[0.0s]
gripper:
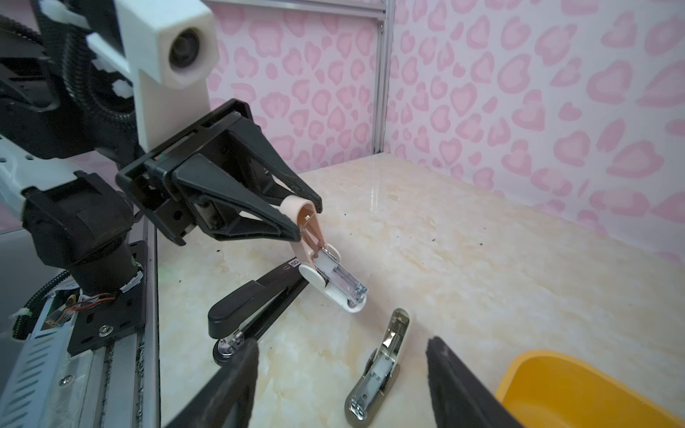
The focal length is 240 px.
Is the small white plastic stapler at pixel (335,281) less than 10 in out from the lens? Yep.
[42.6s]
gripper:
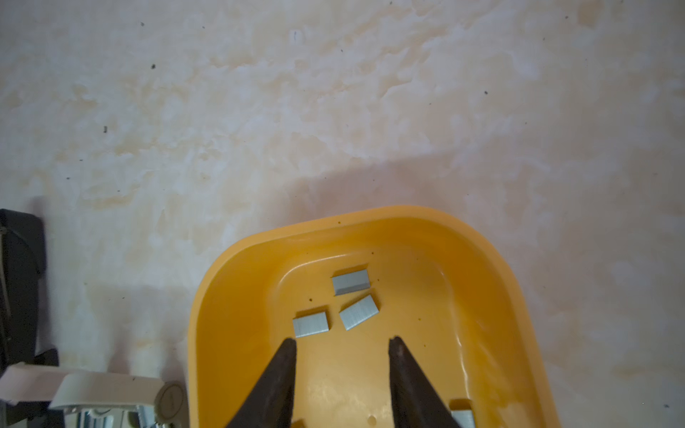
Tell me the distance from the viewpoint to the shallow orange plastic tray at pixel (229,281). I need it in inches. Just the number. 5.6
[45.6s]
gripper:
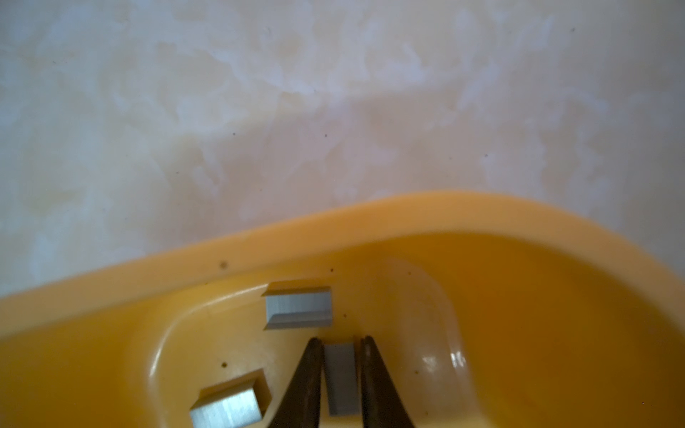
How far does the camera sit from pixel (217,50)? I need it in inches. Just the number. 4.0
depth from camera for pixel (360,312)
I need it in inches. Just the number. 3.8
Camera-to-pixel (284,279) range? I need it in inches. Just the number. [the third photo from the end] 12.4
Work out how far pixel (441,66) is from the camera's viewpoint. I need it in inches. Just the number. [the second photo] 7.3
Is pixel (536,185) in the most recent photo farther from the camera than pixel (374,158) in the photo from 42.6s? Nope.
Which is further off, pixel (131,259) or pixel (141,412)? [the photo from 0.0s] pixel (131,259)
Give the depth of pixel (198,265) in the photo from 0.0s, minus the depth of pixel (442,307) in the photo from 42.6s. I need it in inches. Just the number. 9.3
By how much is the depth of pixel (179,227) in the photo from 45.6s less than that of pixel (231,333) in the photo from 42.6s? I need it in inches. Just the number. 1.8
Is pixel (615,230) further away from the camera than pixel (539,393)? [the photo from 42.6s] Yep.
